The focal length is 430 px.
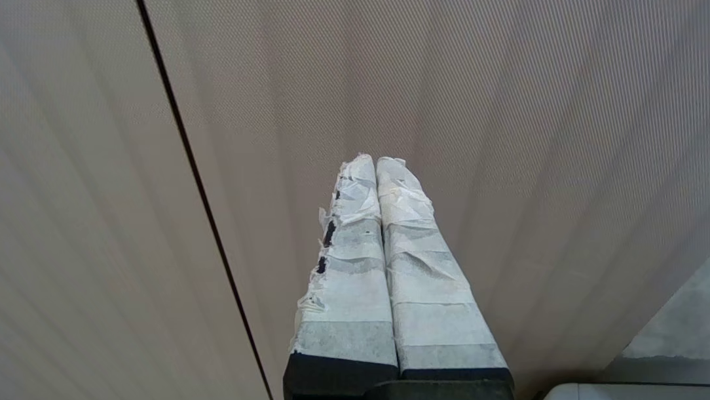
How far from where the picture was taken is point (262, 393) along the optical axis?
51.3cm

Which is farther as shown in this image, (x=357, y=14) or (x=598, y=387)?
(x=598, y=387)

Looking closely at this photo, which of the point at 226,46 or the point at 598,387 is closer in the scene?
the point at 226,46

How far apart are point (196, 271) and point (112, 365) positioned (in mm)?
222

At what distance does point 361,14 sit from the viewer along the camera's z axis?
0.637 ft

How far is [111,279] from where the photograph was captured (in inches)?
13.23

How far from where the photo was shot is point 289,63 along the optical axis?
210mm

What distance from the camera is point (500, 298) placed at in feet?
1.232

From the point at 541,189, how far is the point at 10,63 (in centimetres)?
30.9

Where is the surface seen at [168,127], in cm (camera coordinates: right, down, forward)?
(-10.5, -4.1, 23.4)

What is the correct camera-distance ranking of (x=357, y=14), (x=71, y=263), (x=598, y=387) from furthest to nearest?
(x=598, y=387), (x=71, y=263), (x=357, y=14)

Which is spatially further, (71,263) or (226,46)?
(71,263)

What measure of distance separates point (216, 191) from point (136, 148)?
0.176ft

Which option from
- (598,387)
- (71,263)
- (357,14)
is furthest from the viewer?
(598,387)

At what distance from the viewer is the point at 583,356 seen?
1.515 feet

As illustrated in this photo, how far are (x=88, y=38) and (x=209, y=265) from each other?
185 millimetres

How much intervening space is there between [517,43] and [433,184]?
10.0cm

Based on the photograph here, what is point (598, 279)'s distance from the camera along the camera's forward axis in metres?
0.358

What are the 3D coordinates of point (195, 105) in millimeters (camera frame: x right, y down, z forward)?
(-86, -51, 224)

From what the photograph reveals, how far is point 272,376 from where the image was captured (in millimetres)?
482

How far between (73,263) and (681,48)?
1.357 ft

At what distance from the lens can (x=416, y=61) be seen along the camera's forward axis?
0.212 meters

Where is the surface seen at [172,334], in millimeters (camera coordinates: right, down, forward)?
(-178, 130, 406)
